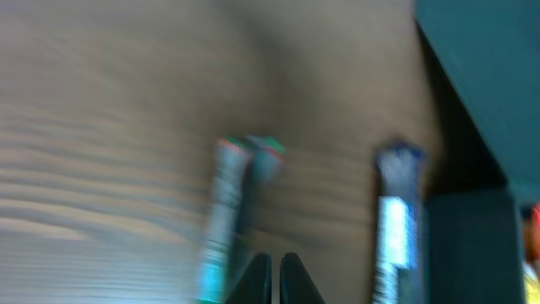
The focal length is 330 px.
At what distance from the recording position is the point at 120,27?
0.239 meters

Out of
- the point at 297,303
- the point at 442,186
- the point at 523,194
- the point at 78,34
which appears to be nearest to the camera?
the point at 297,303

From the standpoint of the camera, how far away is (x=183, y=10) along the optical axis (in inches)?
9.92

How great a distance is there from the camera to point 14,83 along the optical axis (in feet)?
0.713

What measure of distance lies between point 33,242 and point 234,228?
12.3cm

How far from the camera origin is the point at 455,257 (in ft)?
0.722

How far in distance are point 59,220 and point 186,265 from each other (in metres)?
0.083

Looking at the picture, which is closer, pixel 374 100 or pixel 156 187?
pixel 156 187

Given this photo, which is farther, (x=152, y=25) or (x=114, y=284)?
(x=152, y=25)

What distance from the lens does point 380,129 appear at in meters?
0.261

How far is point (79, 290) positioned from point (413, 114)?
0.269 metres

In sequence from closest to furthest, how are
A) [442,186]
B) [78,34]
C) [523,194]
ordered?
[523,194], [78,34], [442,186]

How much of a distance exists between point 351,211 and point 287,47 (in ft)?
0.449

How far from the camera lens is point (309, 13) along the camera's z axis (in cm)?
27.3

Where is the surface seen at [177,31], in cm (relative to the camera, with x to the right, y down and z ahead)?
(-6.9, -9.1, 24.7)

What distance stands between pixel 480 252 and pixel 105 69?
27.5 cm

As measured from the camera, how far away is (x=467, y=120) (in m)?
0.279

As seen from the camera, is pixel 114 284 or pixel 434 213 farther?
pixel 434 213

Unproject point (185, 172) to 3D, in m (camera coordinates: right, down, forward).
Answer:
(-0.057, 0.014, 0.226)

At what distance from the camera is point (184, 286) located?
0.210 meters

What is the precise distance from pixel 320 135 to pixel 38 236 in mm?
197

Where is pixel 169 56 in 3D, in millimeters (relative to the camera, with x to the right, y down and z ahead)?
(-73, -70, 242)

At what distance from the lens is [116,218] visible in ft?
0.692
